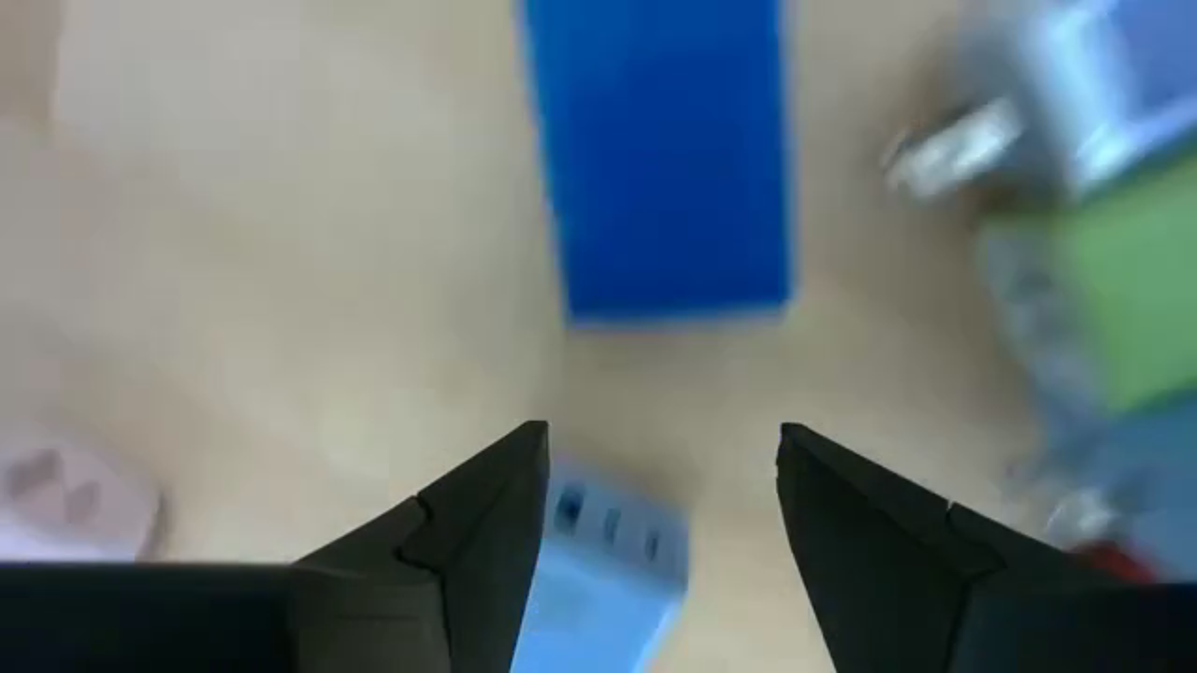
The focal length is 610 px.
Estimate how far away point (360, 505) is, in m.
0.150
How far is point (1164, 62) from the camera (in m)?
0.076
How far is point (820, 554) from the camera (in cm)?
8.8
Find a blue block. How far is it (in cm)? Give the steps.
Location: (655, 68)
Edges: (544, 163), (785, 146)
Size in pixels = sqrt((785 - 544)^2 + (163 - 146)^2) = 242 px
Physical size: about 3.5 cm
Distance = focal length * physical size / size in pixels = 610 * 3.5 / 242 = 8.8 cm
